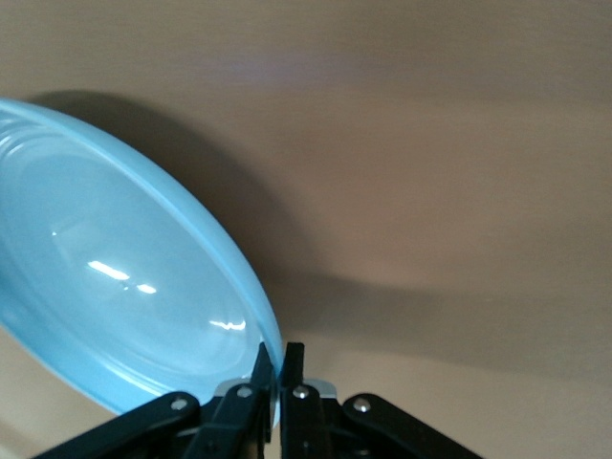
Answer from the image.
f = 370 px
the spot at (x=185, y=415) vs the spot at (x=16, y=181) farther = the spot at (x=16, y=181)
farther of the spot at (x=179, y=345) and the spot at (x=445, y=376) = the spot at (x=179, y=345)
more remote of the spot at (x=428, y=325) and the spot at (x=147, y=59) = the spot at (x=428, y=325)
estimated depth of the spot at (x=193, y=222) = 11.9 centimetres
